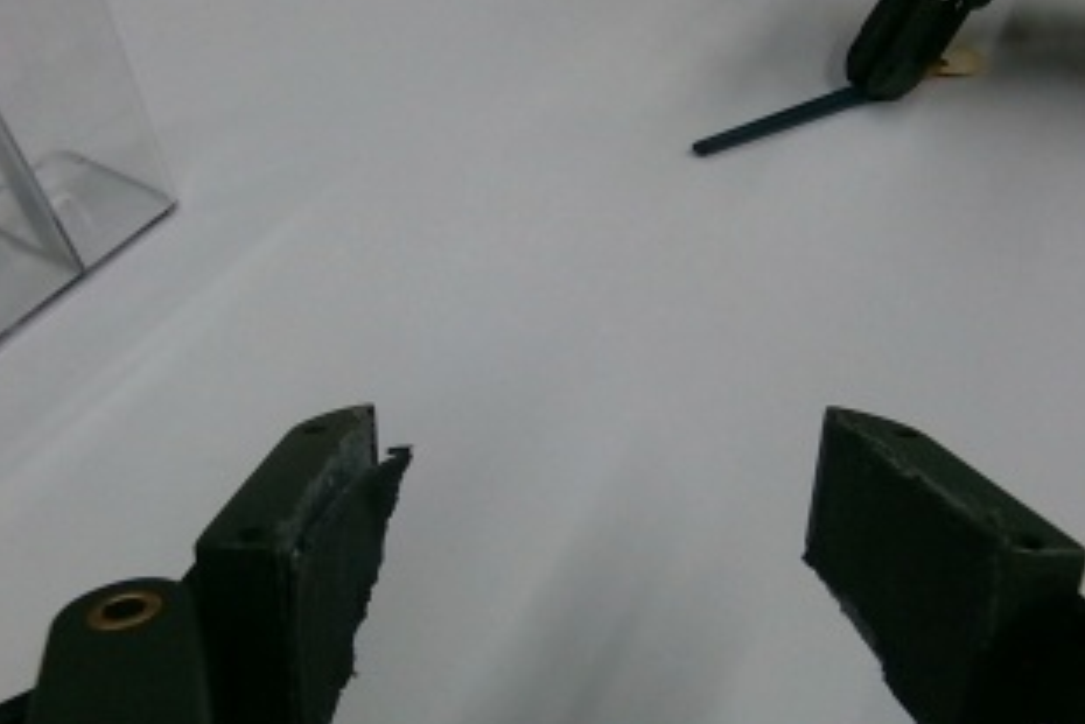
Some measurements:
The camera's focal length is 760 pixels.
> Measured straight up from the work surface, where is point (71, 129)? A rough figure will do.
4 cm
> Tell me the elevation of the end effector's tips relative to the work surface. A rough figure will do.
8 cm
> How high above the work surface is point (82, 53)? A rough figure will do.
6 cm
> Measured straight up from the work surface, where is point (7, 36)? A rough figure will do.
7 cm
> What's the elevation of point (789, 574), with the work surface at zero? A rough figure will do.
0 cm
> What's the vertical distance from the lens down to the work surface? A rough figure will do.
17 cm
